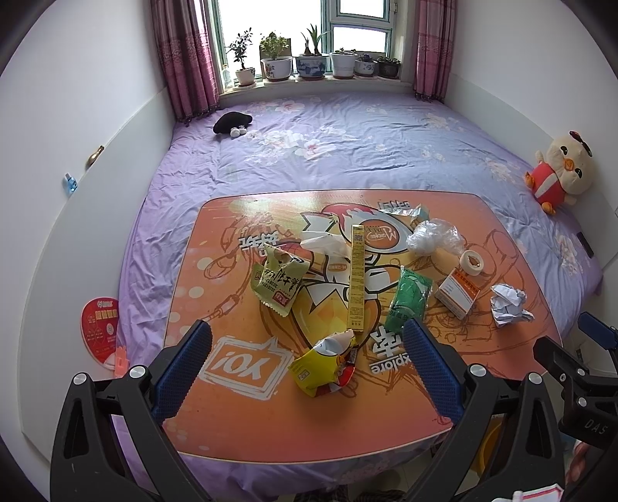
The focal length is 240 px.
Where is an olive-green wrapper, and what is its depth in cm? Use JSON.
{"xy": [280, 280], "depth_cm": 23.6}
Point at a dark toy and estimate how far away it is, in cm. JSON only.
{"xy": [232, 122], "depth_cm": 108.9}
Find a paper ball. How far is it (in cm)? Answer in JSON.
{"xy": [508, 303], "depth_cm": 21.0}
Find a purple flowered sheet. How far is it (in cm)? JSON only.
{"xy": [348, 147], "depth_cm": 100.5}
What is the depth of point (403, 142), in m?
1.049
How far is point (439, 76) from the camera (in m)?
1.295
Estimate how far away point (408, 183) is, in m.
0.828
